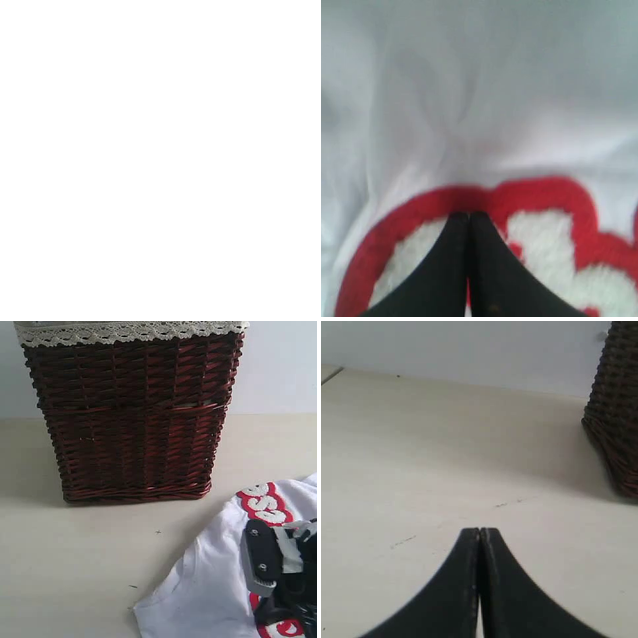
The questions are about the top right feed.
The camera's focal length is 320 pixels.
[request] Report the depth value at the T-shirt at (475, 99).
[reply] I'd estimate 12.9 centimeters.
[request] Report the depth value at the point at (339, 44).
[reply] I'd estimate 12.3 centimeters.
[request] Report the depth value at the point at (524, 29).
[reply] I'd estimate 12.6 centimeters.
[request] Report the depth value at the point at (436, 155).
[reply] I'd estimate 13.3 centimeters.
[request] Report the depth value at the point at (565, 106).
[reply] I'd estimate 13.0 centimeters.
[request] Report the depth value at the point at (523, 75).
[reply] I'd estimate 12.8 centimeters.
